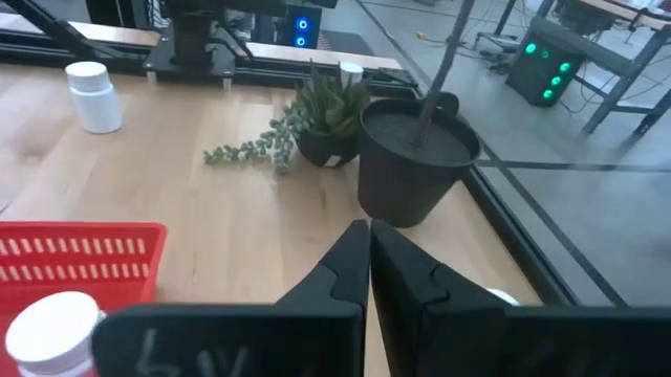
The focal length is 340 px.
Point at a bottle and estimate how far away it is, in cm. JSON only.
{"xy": [91, 88], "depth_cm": 36.3}
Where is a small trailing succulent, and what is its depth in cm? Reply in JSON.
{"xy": [322, 111], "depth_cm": 36.3}
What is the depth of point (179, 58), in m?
0.507
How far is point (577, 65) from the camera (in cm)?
294.5
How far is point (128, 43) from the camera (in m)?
0.543
